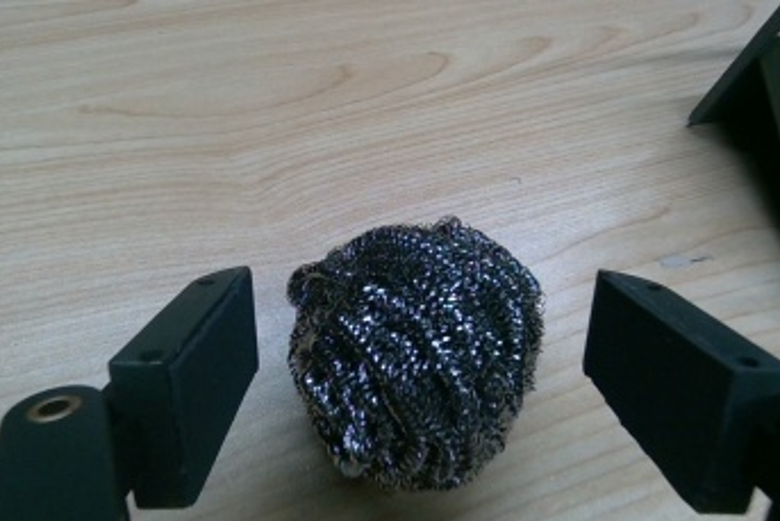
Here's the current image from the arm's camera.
Q1. Can I get the width of the dark steel-wool scouring ball in centimeters? Leave out the unit.
A1. 5.1

